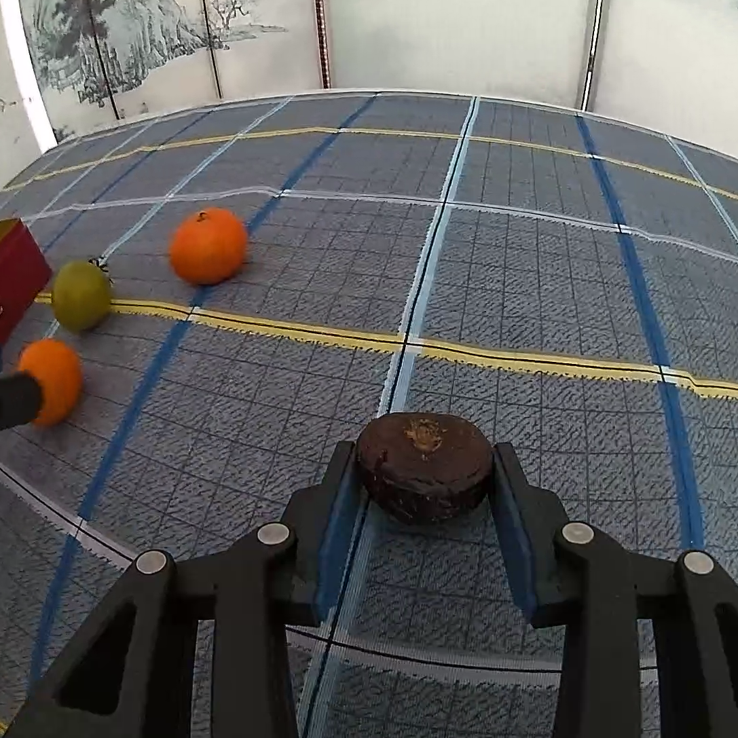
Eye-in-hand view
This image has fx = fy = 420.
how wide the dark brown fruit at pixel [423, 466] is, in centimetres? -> 3.5 centimetres
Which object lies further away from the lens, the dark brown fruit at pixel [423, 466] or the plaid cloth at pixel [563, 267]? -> the plaid cloth
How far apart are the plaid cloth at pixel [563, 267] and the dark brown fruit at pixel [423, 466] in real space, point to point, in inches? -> 5.2 inches
